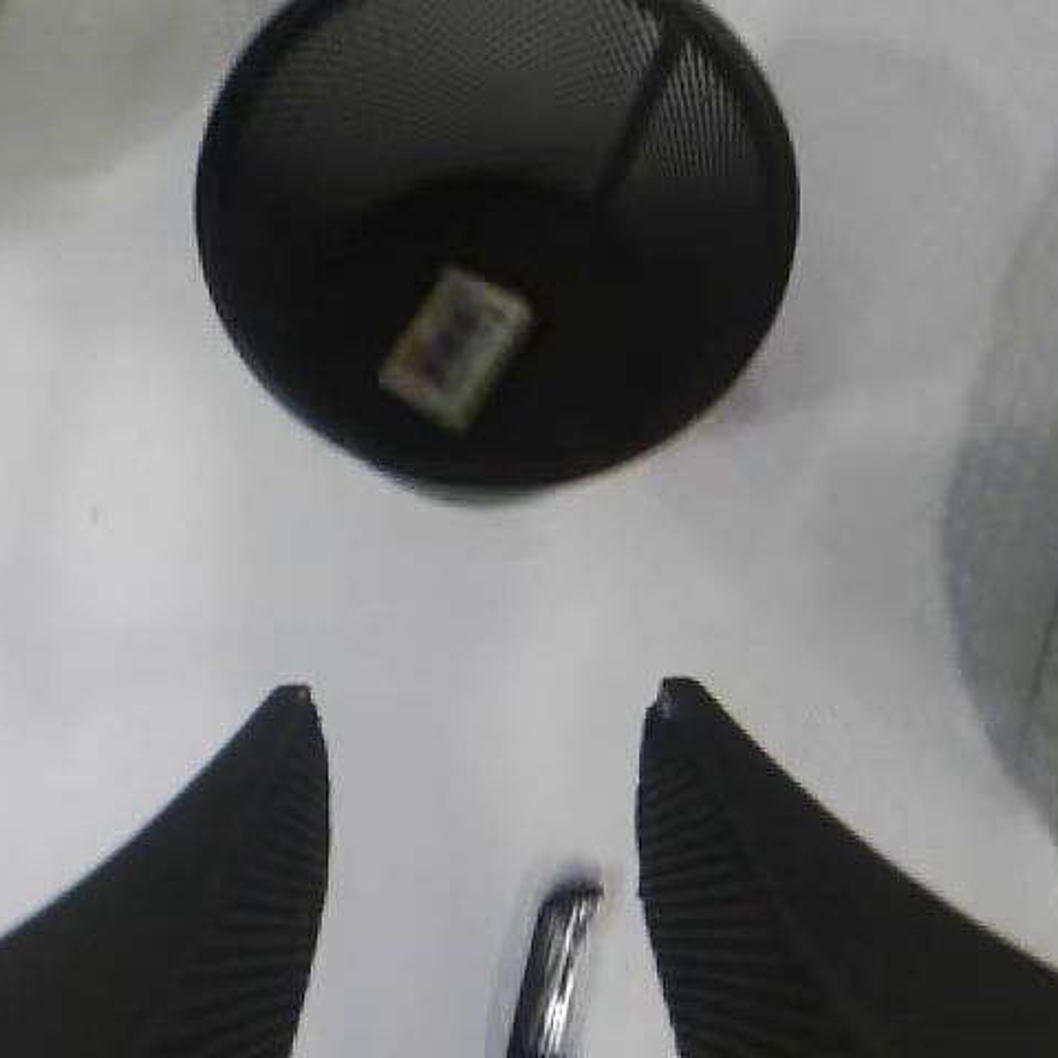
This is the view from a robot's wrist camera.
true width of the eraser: 0.023 metres
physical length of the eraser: 0.032 metres
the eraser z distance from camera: 0.240 metres
